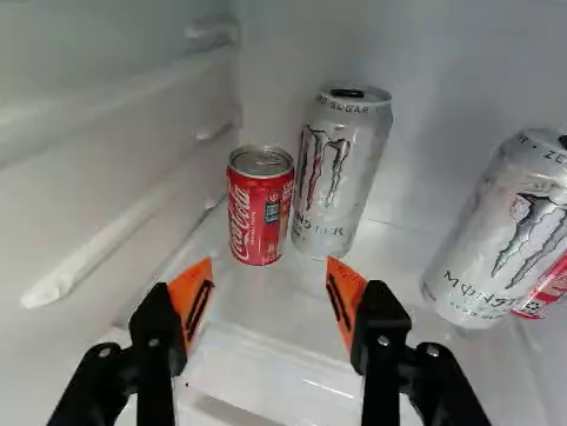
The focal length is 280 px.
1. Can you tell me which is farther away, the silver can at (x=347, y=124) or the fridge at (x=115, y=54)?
The silver can.
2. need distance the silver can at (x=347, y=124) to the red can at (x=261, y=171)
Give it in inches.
2.7 inches.
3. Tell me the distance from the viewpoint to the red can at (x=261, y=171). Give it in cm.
21.3 centimetres.
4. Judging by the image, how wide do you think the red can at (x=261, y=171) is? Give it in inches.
2.0 inches.
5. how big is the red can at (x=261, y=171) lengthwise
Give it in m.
0.107 metres.
